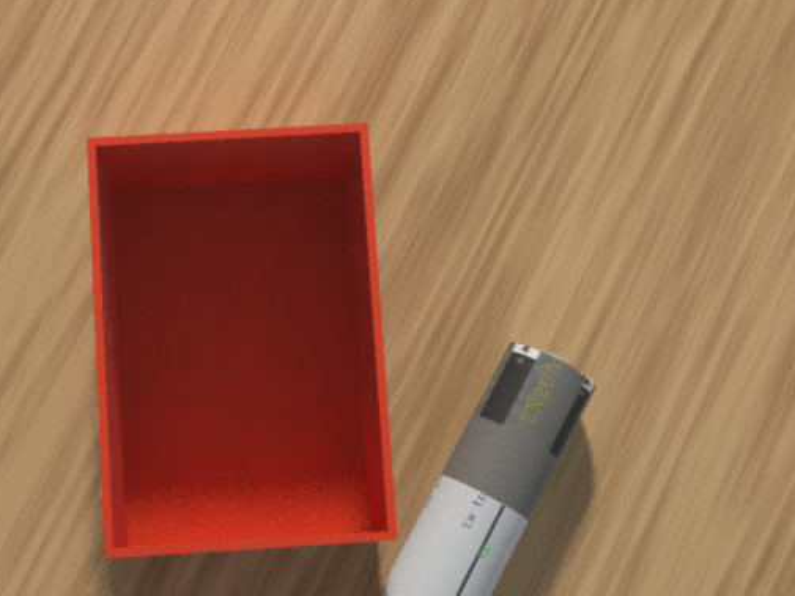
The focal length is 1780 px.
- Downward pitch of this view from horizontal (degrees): 81
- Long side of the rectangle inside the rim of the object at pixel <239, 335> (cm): 6.9
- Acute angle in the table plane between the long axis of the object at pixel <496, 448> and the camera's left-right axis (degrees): 62
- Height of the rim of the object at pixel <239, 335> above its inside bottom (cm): 4.0
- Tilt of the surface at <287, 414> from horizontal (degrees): 0
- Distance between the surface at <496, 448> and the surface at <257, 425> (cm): 4.7
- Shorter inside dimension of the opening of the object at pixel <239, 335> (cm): 4.6
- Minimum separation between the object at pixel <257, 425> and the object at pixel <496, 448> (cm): 0.4
